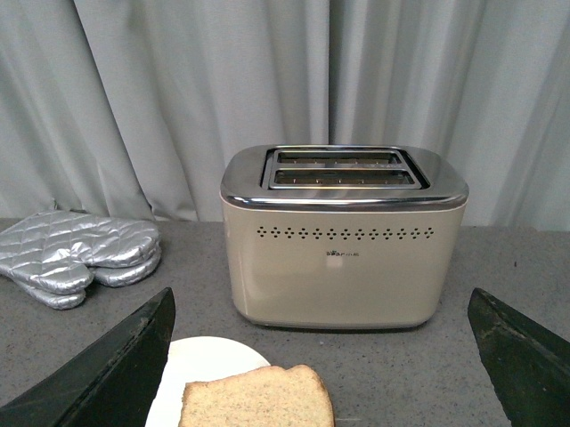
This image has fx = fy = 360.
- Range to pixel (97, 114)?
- Approx. 51.7 centimetres.
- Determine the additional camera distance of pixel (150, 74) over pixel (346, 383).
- Approx. 14.3 centimetres.
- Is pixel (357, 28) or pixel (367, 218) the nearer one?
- Pixel (367, 218).
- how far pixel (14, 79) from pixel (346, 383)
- Approx. 61.0 centimetres.
